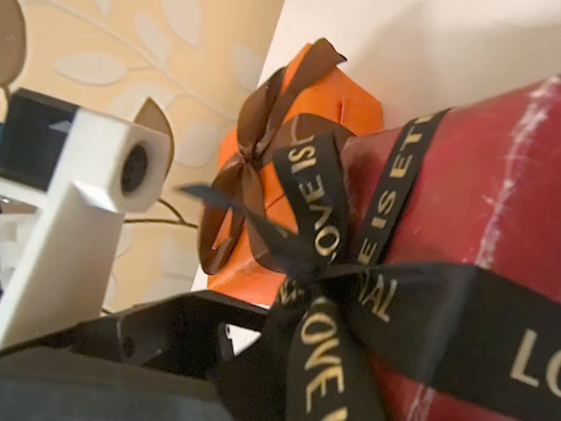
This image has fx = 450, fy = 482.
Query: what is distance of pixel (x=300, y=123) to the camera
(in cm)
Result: 28.8 centimetres
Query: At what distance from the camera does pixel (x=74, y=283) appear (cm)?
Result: 18.3 centimetres
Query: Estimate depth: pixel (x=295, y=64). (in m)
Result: 0.307 metres
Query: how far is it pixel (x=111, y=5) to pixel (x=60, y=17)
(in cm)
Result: 5.7 centimetres
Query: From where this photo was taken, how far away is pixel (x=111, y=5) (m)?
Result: 0.599 metres
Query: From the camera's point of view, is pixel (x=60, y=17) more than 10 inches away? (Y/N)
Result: Y
